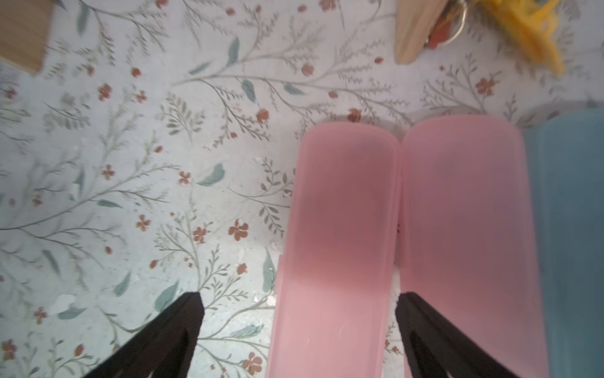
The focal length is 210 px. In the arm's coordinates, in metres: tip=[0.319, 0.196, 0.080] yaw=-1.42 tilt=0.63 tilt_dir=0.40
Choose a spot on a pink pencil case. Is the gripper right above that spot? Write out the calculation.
Pink pencil case: at (454, 172)
Going straight down, the gripper lands at: (315, 269)
Offset right in the image ≈ 0.100 m
Offset up in the image ≈ 0.068 m
Image right, in the arm's axes = (cos(yaw), sin(yaw)) = (cos(-1.42), sin(-1.42)) = (0.150, -0.989)
Image up, in the arm's axes = (-sin(yaw), cos(yaw)) = (0.989, 0.150)
Move = offset right × image right + offset up × image up = 0.100 × (0.150, -0.989) + 0.068 × (0.989, 0.150) = (0.082, -0.089) m
Goal = tip + move = (0.319, 0.196) + (0.082, -0.089) = (0.401, 0.107) m
Distance to move = √(0.082² + (-0.089)²) = 0.121 m
Lined up (within 0.02 m)? 0.121 ≥ 0.02, so no
